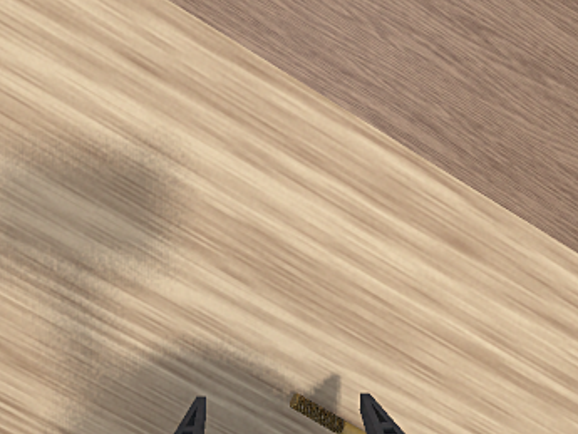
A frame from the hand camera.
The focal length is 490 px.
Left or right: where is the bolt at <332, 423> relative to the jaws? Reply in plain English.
Relative to my fingers, the bolt at <332, 423> is on my right.
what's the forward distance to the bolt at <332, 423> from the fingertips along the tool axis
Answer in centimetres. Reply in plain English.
Projected onto the approach axis, the distance from the fingertips to the bolt at <332, 423> comes to 1.3 centimetres.
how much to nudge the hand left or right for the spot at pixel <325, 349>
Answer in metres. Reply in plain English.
In the left-right direction, the spot at pixel <325, 349> is displaced from the claw by 0.017 metres to the right.
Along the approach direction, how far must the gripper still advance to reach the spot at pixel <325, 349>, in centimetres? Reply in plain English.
In the gripper's forward direction, the gap from the tips to the spot at pixel <325, 349> measures 2.1 centimetres.
